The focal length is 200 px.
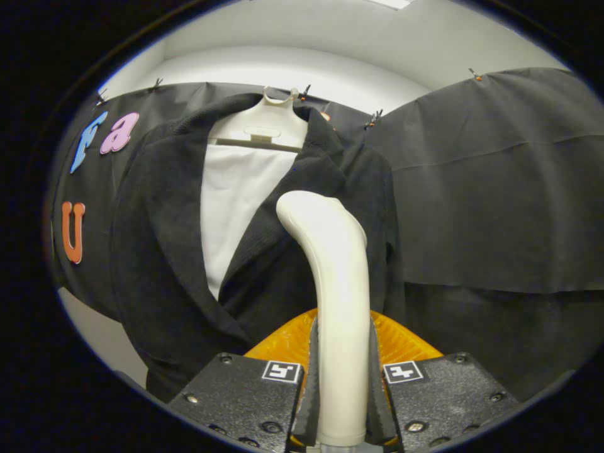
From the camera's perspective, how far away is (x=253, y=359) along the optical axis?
2.67 inches

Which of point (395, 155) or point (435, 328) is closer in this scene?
point (435, 328)

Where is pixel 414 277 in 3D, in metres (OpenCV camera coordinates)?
(0.295, 0.159, 0.468)

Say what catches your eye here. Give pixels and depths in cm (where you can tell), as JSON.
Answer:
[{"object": "cream-white garment steamer", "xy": [335, 296], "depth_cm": 11.0}, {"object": "white shirt", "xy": [235, 201], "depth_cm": 20.4}, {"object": "white hanger", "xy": [264, 123]}, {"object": "black jacket", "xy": [160, 251]}]

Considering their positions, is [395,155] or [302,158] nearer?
[302,158]

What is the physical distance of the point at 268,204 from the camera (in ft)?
0.624

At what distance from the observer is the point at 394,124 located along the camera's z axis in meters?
0.618

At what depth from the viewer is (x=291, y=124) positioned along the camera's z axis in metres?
0.245

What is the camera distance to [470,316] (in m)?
0.300

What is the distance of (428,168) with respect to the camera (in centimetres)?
46.5

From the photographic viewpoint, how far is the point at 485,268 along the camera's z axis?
0.936 ft

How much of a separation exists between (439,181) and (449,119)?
0.234 meters

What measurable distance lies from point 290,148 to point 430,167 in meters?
0.435

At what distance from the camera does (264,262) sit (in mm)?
183

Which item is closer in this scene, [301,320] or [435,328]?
[301,320]

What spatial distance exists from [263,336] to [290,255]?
0.105m

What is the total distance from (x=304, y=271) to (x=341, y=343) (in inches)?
4.53

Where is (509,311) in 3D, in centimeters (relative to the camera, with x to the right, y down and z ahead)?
(41.1, 21.1, 20.7)
